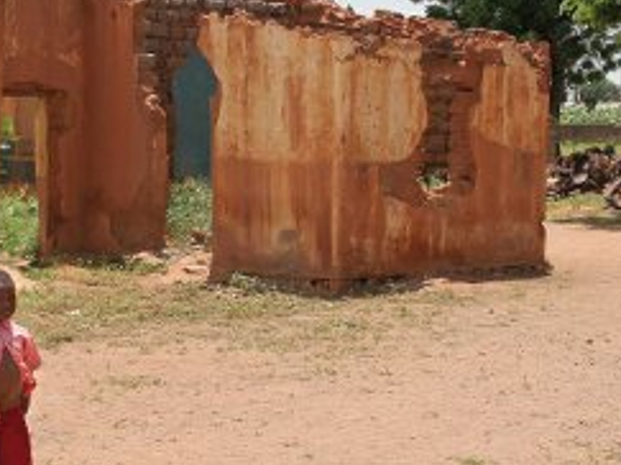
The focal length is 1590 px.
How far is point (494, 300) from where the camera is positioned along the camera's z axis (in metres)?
14.0

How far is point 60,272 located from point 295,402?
6291 millimetres

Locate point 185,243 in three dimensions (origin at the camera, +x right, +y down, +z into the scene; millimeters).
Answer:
(-1389, 126, 17599)

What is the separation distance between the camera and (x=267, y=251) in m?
14.4

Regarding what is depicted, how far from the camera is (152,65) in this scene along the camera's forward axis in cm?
1773

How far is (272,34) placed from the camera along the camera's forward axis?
1425cm

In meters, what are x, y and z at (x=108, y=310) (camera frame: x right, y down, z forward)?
(-1.65, 0.64, 13.00)

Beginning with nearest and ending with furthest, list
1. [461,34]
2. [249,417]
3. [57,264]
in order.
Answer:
[249,417]
[57,264]
[461,34]

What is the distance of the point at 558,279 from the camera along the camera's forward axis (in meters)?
15.7

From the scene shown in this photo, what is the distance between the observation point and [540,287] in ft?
49.4

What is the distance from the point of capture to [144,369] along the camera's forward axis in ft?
34.4

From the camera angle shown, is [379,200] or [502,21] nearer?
[379,200]

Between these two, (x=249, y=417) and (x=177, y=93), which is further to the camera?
(x=177, y=93)

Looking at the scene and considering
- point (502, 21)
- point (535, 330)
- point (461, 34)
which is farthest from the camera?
point (502, 21)

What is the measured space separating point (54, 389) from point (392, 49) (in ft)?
18.4

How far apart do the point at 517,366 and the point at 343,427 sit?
7.63ft

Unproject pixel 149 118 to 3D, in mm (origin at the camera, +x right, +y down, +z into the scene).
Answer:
(-1673, -1181, 16421)

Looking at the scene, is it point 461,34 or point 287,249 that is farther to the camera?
point 461,34

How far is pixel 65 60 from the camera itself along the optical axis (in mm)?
16625

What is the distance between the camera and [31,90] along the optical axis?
651 inches

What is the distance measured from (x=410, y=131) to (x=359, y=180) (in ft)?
2.50

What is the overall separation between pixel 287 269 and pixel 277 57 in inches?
75.2

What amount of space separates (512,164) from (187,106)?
614cm
